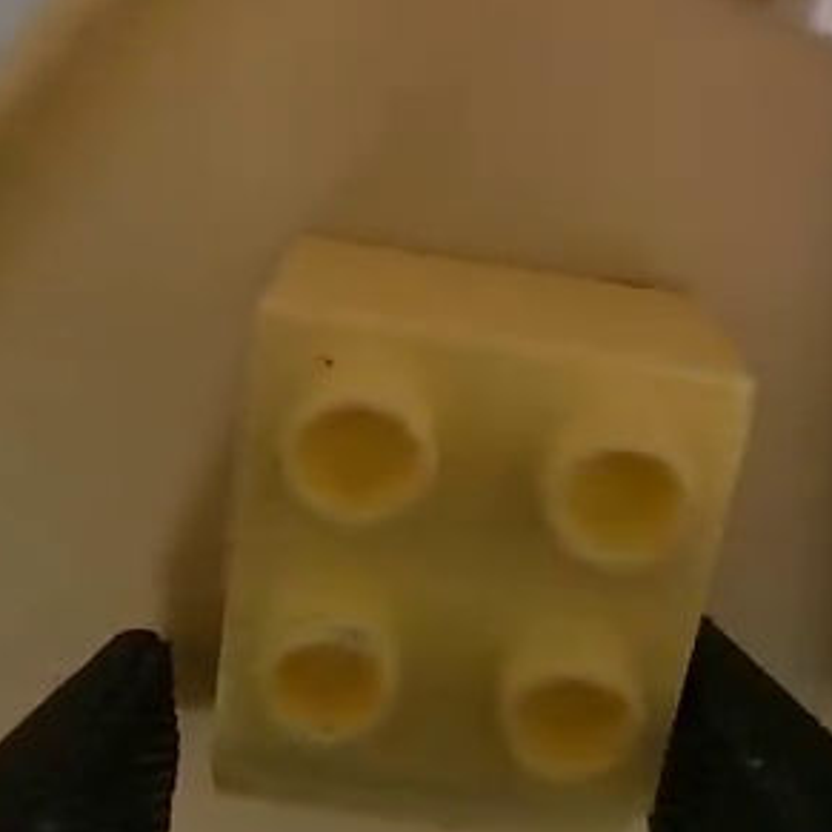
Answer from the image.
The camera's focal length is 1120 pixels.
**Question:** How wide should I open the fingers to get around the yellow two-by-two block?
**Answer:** 1.3 inches

